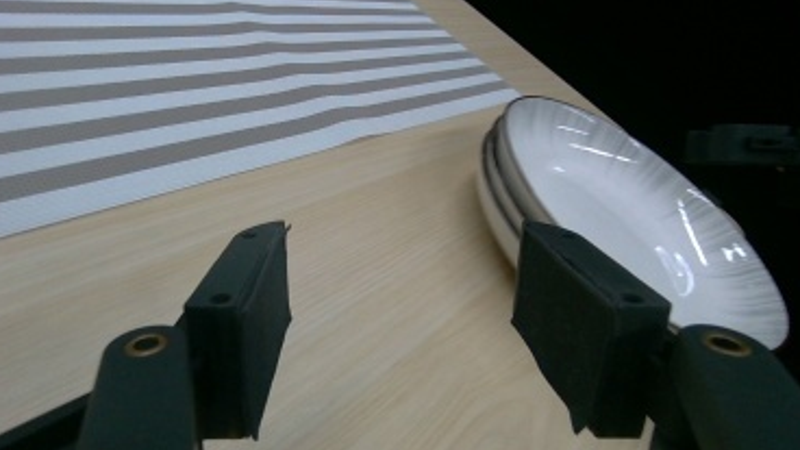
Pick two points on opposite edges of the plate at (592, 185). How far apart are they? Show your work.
Actual size ≈ 18.5 cm
Edge pixels: (498, 119), (785, 327)
Size in the image = √((785 − 498)² + (327 − 119)²) = 354 px
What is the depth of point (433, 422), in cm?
17.6
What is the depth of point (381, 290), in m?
0.208
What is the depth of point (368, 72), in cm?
33.4
